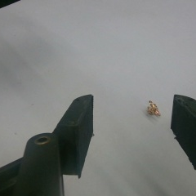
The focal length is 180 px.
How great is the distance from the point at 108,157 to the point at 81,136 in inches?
4.98

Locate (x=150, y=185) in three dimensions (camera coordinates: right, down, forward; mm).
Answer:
(51, 85, 167)

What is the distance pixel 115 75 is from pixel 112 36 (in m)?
0.100

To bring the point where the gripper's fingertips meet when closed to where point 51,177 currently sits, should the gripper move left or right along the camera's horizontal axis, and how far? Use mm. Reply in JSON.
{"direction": "left", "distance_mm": 34}

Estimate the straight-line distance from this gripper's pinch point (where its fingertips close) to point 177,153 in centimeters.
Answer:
10.8

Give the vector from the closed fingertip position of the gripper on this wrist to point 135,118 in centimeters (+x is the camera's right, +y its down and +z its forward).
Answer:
(2.6, 1.8, 10.3)

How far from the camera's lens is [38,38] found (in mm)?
345

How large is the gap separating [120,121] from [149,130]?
3.7 cm

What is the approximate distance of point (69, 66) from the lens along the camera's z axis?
286 millimetres

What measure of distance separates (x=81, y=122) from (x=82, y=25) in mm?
320

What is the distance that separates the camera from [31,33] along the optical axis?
0.360 meters

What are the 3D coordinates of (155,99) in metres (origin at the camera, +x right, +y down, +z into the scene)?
(0.075, 0.002, 0.226)

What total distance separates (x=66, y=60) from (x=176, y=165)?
221mm

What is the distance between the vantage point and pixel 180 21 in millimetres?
324

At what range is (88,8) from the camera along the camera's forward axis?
1.297 feet

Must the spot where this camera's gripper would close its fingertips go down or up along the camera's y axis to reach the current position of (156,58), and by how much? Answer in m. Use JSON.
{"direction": "up", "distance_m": 0.069}

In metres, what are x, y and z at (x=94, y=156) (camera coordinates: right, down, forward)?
(-0.003, 0.063, 0.193)

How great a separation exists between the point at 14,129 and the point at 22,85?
0.242 feet

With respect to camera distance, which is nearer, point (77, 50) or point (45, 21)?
point (77, 50)

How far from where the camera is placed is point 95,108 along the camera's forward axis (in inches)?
9.08

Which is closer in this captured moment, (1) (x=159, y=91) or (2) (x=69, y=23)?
(1) (x=159, y=91)

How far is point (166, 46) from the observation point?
0.286 metres

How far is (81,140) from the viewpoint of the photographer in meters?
0.074

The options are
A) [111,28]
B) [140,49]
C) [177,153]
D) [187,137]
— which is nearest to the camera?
[187,137]

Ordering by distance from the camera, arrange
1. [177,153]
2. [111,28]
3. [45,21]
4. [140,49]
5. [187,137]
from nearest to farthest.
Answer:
[187,137] < [177,153] < [140,49] < [111,28] < [45,21]

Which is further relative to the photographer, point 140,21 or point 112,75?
point 140,21

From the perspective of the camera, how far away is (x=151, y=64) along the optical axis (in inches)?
10.44
